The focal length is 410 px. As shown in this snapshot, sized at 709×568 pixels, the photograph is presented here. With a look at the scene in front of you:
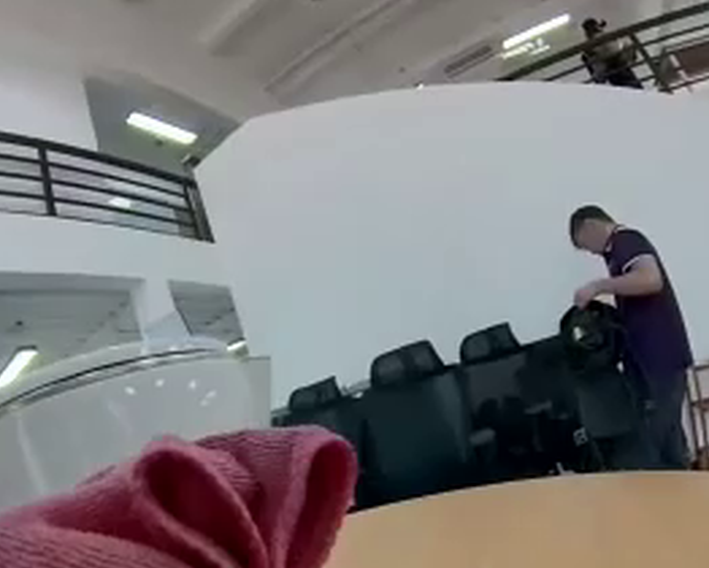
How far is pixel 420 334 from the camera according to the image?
2873 mm

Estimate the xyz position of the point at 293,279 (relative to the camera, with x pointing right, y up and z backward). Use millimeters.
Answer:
(-476, 42, -3350)

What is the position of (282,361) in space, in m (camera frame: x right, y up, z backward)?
(-0.572, -0.611, -3.302)

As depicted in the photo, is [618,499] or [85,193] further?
[85,193]

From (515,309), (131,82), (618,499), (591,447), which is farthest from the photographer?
(131,82)

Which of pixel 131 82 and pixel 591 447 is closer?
pixel 591 447

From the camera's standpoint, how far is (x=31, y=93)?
9.948 feet

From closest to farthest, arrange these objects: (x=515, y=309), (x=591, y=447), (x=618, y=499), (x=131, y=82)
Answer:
1. (x=618, y=499)
2. (x=591, y=447)
3. (x=515, y=309)
4. (x=131, y=82)

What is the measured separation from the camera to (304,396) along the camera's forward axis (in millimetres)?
2293

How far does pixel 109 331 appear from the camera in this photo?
4.015 m

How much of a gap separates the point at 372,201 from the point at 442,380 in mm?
1684

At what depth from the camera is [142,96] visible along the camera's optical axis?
4.415m

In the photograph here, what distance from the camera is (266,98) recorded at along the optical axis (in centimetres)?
637.3

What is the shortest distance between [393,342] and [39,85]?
379.4 centimetres

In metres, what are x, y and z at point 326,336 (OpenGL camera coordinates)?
(-0.209, -0.393, -3.172)

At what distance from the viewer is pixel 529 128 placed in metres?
2.763

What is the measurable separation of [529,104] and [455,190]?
2.421 ft

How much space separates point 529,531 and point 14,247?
2946 millimetres

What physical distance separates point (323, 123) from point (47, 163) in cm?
216.9

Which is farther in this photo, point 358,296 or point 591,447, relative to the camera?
point 358,296

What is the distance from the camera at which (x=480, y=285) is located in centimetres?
275.7

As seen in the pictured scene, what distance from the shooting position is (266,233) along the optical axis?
11.547 ft

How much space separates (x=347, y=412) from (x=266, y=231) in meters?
1.905
